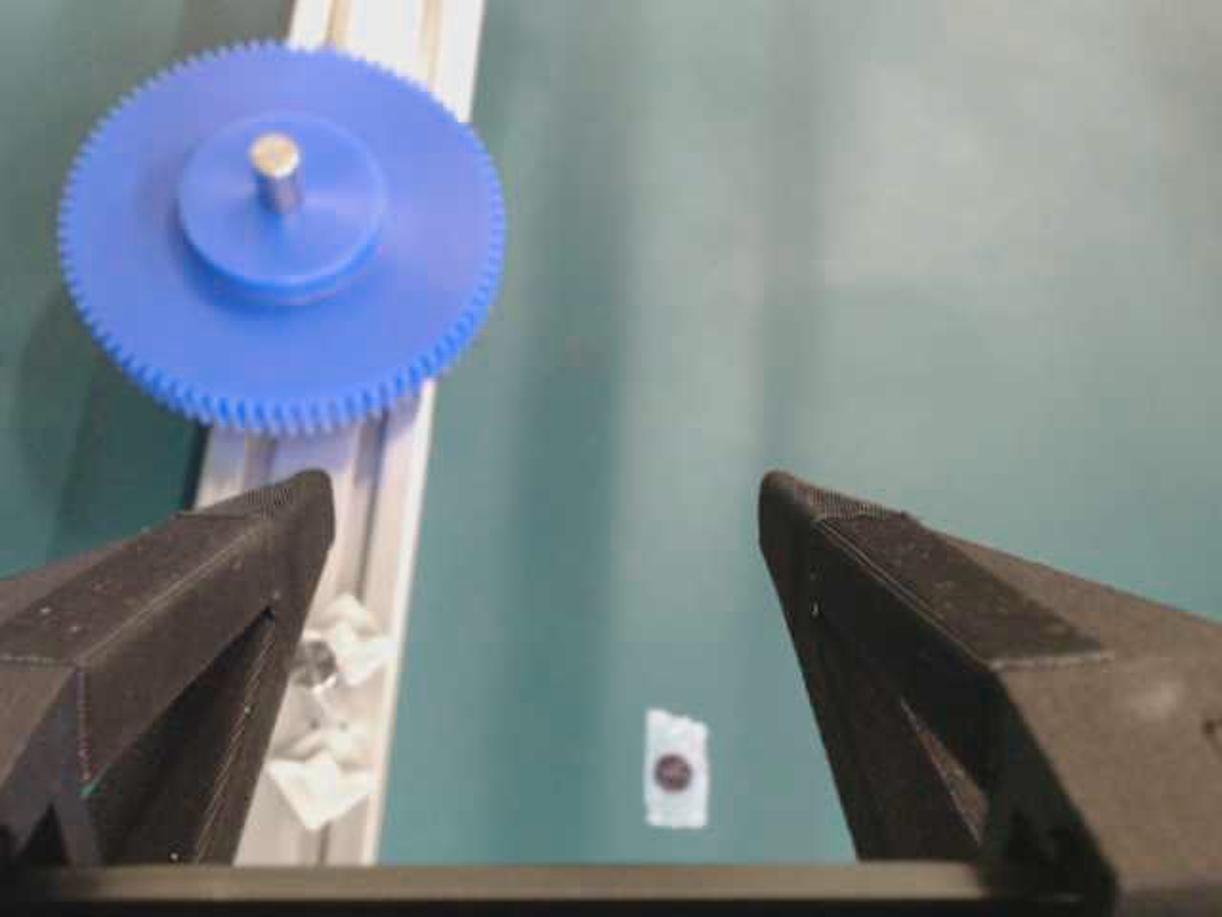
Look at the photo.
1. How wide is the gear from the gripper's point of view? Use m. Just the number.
0.118
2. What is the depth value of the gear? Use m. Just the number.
0.320
